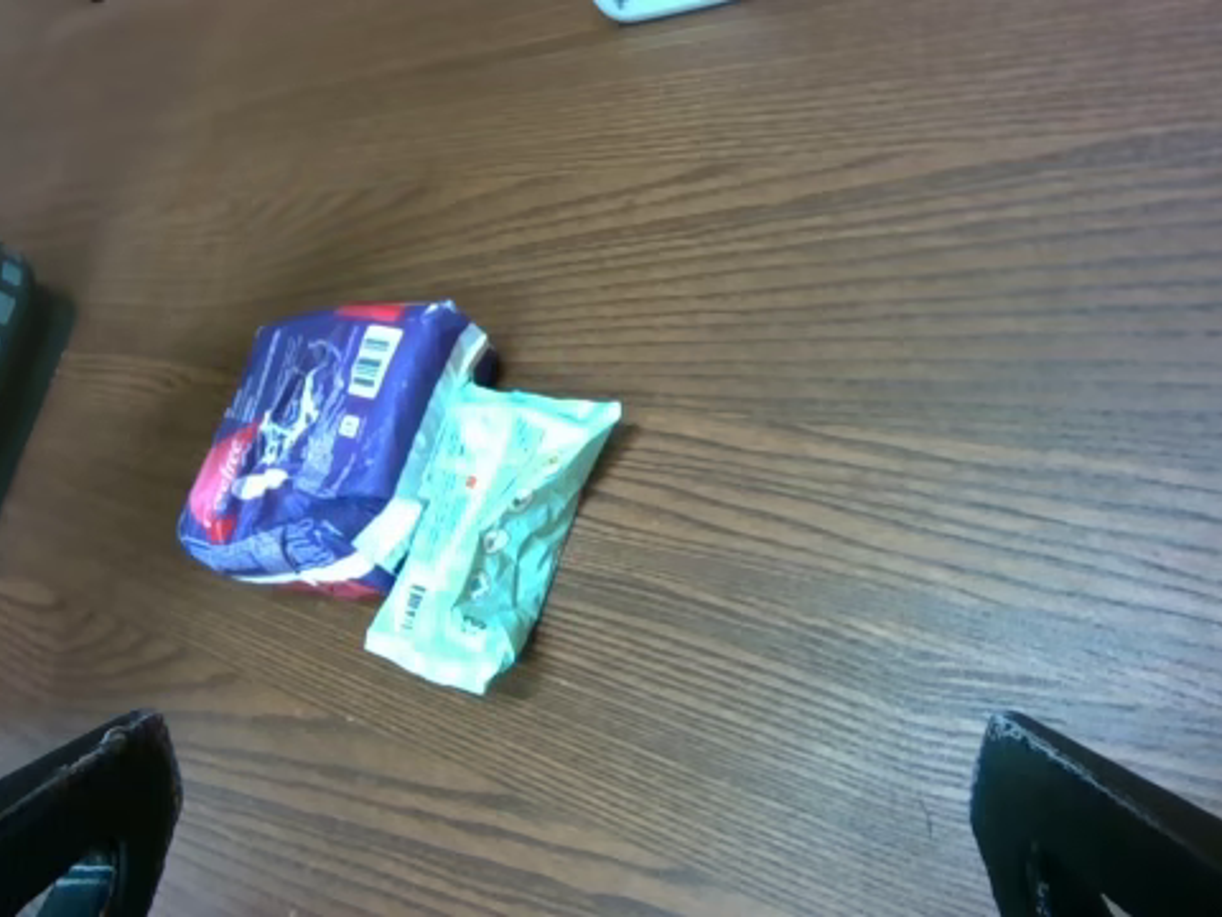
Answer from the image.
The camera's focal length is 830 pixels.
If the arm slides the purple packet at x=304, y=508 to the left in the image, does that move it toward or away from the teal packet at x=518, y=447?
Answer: away from
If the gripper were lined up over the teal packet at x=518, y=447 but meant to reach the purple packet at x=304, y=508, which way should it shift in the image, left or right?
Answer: left
